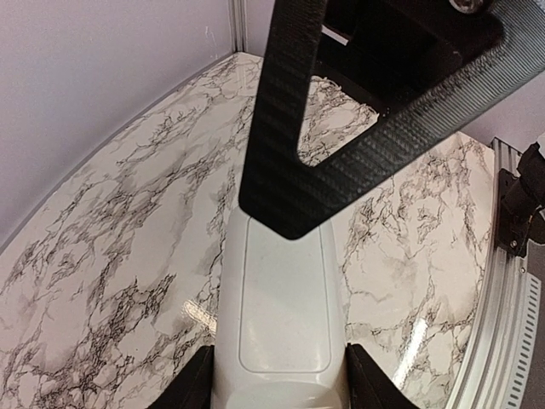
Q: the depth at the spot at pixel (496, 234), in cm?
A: 38 centimetres
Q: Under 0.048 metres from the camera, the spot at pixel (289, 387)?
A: No
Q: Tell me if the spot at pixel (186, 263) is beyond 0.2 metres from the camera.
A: Yes
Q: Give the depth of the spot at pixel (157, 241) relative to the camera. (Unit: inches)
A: 15 inches
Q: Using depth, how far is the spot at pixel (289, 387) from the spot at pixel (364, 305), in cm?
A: 29 centimetres
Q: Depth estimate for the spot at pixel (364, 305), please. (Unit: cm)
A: 33 centimetres
